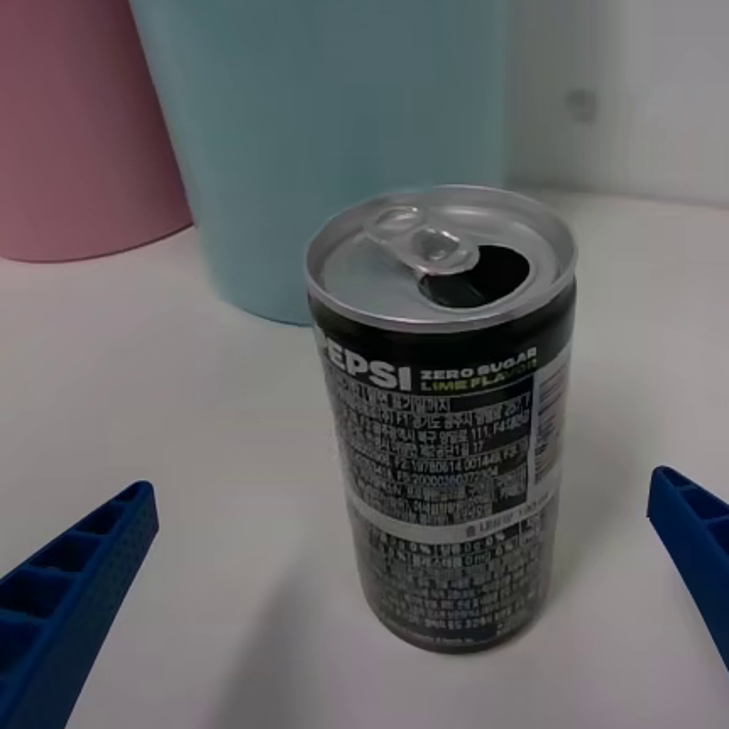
Tell me how wide the can is. Approximately 46mm.
What's the real length of the can, longest dimension? It's 110mm long.
Measure the pink bin at (83, 137) to the can at (447, 352), straight line. Straight line: 270mm.
What distance separates the pink bin from the camera? The pink bin sits about 313mm away.
